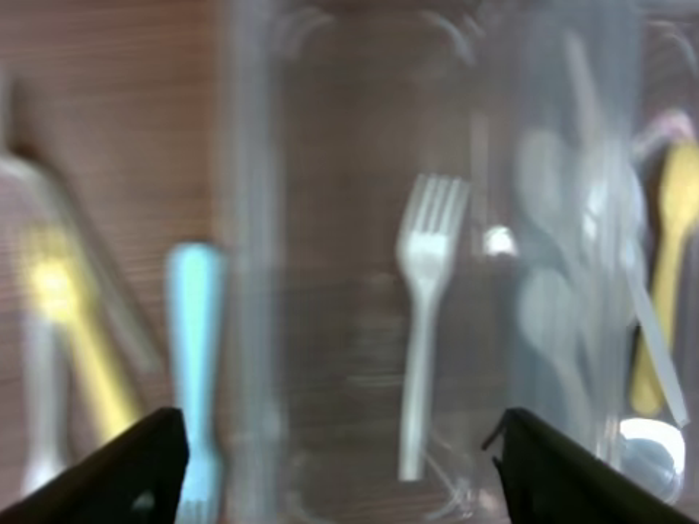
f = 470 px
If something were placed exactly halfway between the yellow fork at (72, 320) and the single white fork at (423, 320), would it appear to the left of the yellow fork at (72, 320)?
no
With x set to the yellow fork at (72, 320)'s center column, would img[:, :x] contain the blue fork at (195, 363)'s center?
no
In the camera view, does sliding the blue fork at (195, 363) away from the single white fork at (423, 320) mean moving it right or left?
left
